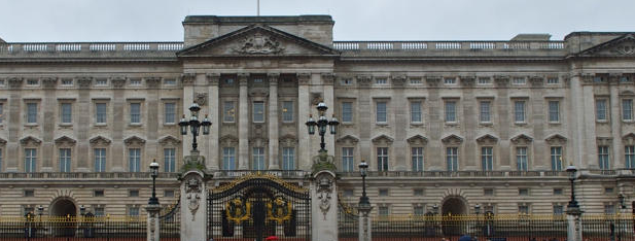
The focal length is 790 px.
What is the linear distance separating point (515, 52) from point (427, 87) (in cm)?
741

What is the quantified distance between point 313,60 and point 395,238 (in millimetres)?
19129

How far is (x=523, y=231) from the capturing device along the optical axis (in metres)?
54.2

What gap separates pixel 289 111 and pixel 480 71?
15.4m

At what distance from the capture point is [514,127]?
63.2 metres

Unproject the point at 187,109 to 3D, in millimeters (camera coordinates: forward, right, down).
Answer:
(59195, -9760, -810)

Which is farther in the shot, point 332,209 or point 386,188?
point 386,188

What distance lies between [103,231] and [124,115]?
10.8 metres

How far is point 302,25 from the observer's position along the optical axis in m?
61.2

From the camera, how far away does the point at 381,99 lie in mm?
62723

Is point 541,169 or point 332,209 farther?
point 541,169

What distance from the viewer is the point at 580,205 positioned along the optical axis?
61.4m

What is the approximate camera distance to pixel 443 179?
6177cm

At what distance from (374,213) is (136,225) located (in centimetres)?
1805

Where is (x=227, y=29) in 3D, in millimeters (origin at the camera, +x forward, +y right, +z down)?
(60839, -6913, -7036)

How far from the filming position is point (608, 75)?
6298 centimetres

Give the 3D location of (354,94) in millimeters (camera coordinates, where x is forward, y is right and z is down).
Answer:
(62251, 2871, -2052)

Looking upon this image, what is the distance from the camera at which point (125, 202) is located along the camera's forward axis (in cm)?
5995

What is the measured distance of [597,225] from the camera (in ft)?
191

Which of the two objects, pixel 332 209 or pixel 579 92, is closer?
pixel 332 209

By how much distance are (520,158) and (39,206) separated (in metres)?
37.3
